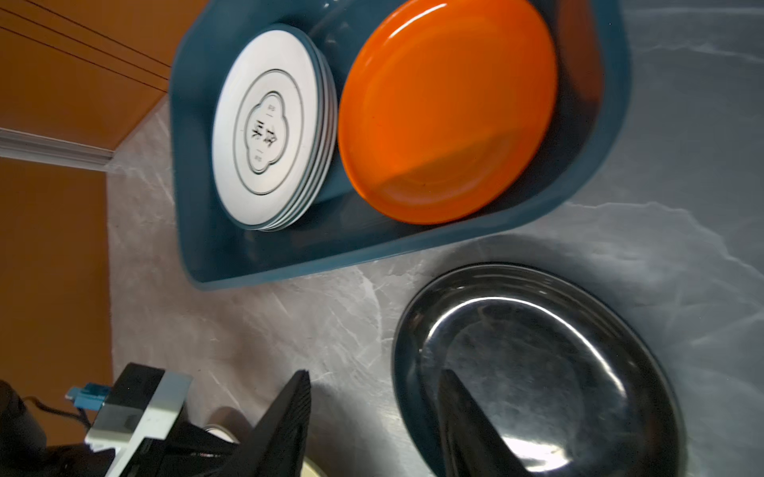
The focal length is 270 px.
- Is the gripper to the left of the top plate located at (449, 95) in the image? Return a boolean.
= True
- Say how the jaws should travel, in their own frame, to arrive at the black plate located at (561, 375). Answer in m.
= 0.108 right, 0.049 down, 0.038 forward
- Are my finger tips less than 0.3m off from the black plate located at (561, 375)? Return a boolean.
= True
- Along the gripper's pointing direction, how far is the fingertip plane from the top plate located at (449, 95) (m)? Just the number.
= 0.148
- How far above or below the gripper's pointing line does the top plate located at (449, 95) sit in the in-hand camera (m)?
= 0.083 up
